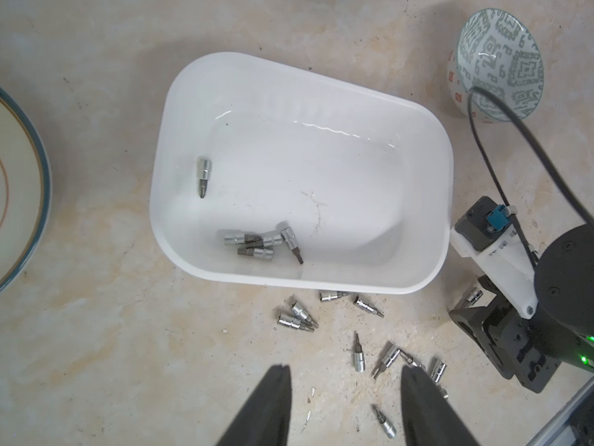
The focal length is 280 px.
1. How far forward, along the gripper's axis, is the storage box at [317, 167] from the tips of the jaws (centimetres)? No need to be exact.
22 centimetres
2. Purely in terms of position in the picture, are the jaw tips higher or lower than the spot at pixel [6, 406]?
higher
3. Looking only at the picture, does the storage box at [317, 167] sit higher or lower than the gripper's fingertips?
higher
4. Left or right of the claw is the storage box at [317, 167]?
left
